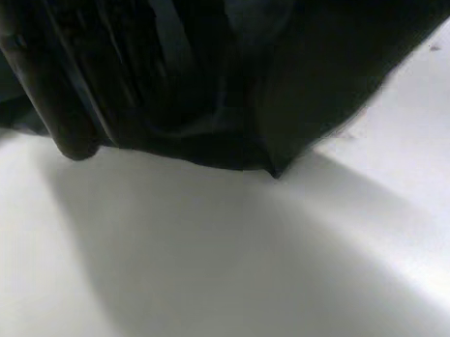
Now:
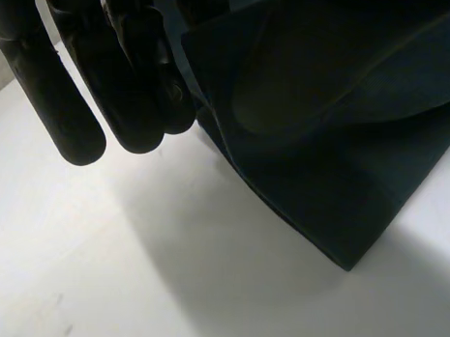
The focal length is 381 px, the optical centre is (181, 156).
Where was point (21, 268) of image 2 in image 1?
out of view
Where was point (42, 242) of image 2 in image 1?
out of view
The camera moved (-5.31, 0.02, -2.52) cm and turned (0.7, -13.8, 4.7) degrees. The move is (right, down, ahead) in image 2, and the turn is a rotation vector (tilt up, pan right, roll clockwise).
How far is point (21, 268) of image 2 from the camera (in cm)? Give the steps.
Same point in image 1: out of view, so can't triangulate
Depth by eye ≈ 25.9 cm
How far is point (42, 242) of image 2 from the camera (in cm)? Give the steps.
Same point in image 1: out of view, so can't triangulate
Depth by eye ≈ 26.7 cm
